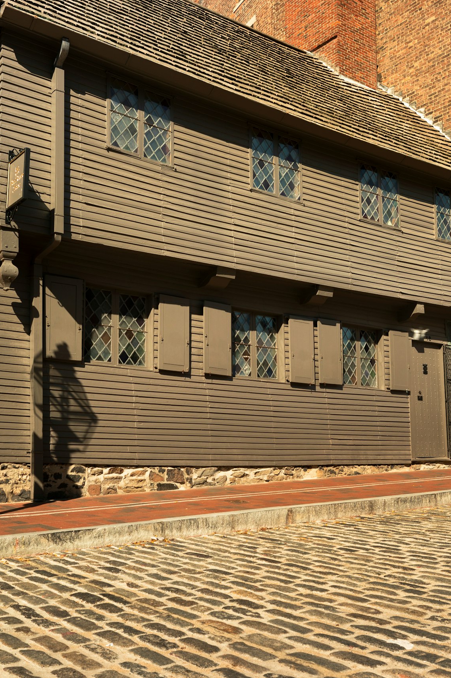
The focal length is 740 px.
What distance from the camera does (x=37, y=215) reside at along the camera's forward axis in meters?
10.3

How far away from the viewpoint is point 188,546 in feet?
25.2

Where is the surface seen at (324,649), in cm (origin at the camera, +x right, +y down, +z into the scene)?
(55, 173, 416)

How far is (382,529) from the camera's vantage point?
29.3 feet

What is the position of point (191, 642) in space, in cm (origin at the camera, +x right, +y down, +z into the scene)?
(-20, 174, 426)

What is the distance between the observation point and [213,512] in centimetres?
883

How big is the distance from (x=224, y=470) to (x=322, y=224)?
16.9 ft

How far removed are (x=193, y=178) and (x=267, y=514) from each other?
20.0 feet

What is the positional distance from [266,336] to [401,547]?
6.81m

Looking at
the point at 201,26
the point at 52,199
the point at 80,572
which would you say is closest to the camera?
the point at 80,572

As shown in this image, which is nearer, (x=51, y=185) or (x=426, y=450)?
(x=51, y=185)

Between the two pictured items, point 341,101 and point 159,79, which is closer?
point 159,79

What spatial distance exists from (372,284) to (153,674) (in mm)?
12274

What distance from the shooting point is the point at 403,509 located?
10675mm

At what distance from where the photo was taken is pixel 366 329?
15.7 meters

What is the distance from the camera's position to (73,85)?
36.9ft

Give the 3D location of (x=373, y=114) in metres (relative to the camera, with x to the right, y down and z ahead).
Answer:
(3.31, -5.04, 16.94)

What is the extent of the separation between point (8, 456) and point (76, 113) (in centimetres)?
522

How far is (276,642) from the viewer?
427 centimetres

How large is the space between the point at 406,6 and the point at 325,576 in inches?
714

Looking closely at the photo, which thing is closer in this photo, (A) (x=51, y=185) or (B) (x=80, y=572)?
(B) (x=80, y=572)

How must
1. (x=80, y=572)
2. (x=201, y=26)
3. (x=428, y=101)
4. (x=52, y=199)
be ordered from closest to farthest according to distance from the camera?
1. (x=80, y=572)
2. (x=52, y=199)
3. (x=201, y=26)
4. (x=428, y=101)

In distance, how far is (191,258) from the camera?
12206 millimetres
